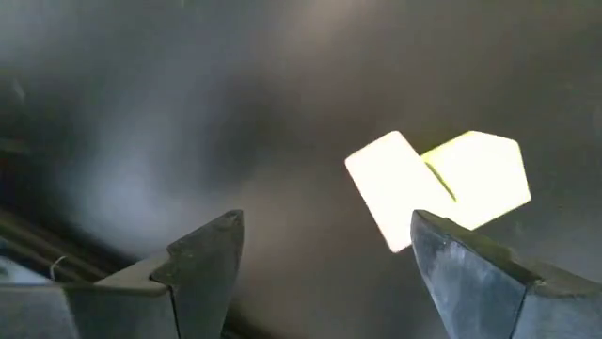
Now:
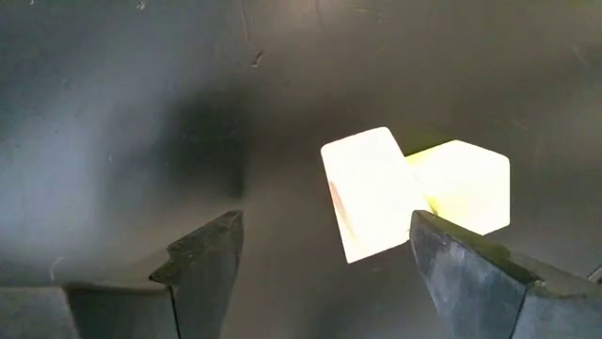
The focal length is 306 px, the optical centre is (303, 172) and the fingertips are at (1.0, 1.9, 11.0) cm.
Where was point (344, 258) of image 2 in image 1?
[388, 248]
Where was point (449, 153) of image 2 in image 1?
[463, 146]
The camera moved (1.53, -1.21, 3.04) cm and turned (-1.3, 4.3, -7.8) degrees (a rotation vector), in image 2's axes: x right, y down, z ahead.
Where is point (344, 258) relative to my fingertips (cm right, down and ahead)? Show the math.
In image 1: (388, 248)
Lens distortion: small
Without the rotation = (388, 248) rotated by (1.3, -4.3, 7.8) degrees = (353, 249)
Parallax in x = 353 - 344 = 9 px, too small to triangulate
Depth ≈ 13.4 cm
Right of the camera = (x - centre x) · depth / focal length = (344 - 303) · 13.4 / 306 = 1.8 cm
Down from the camera = (y - centre y) · depth / focal length = (258 - 172) · 13.4 / 306 = 3.8 cm
Offset = (right, down, depth) - fingertips = (1.8, 3.8, 13.4) - (1.0, 1.9, 11.0) = (0.8, 1.9, 2.4) cm
Would closing now pinch that exact spot? no
